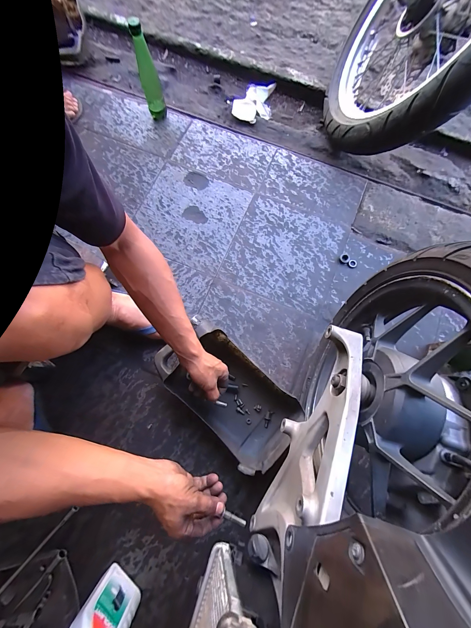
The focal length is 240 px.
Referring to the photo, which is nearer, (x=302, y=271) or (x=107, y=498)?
(x=107, y=498)

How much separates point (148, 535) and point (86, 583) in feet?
0.415

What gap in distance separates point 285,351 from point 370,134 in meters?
0.596

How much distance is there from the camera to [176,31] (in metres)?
0.905

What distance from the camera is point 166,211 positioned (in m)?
0.713

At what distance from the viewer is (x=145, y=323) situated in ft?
1.917

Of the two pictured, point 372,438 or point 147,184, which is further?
point 147,184

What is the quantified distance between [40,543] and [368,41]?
154.2 cm

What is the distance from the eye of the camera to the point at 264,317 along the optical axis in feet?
2.132

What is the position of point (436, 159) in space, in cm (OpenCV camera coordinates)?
(66.2, -50.8, 79.9)

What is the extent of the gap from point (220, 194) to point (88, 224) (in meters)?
0.502

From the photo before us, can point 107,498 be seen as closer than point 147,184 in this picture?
Yes

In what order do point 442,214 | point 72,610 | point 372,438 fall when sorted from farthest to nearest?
1. point 442,214
2. point 72,610
3. point 372,438

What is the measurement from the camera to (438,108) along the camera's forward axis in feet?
1.713

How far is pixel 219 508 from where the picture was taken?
389 mm

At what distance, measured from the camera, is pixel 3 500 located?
10.62 inches

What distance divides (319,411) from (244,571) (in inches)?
9.17

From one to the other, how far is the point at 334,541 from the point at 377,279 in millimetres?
392

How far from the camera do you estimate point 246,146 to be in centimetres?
76.5

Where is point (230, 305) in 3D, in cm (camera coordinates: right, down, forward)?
(-1.4, -2.5, 65.6)

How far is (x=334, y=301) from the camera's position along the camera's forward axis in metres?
0.658

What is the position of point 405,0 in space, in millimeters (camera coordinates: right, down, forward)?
(413, -763, 590)

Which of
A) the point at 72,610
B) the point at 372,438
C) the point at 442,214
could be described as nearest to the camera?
the point at 372,438
